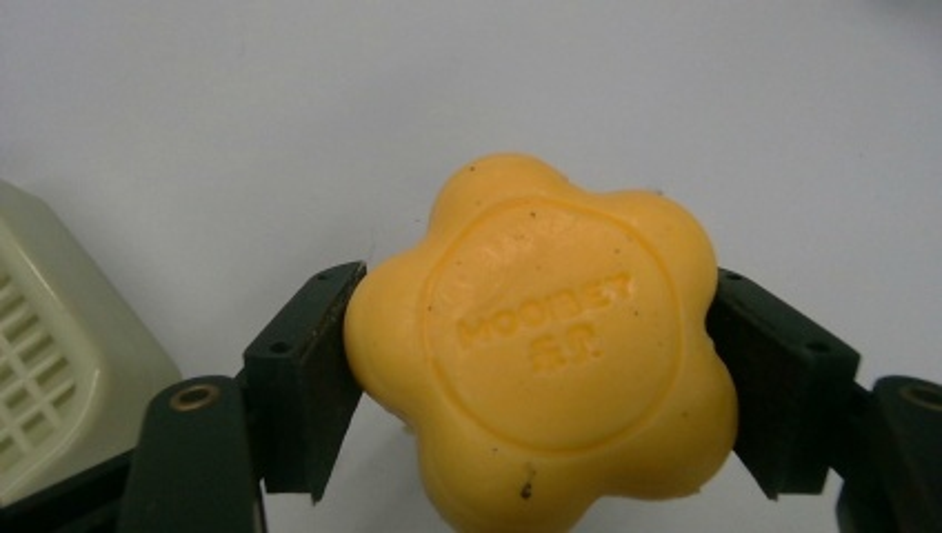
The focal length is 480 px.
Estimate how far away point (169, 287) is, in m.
0.16
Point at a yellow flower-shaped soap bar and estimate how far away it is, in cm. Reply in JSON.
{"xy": [527, 340], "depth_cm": 6.7}
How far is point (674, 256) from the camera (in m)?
0.07
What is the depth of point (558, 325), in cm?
6.7
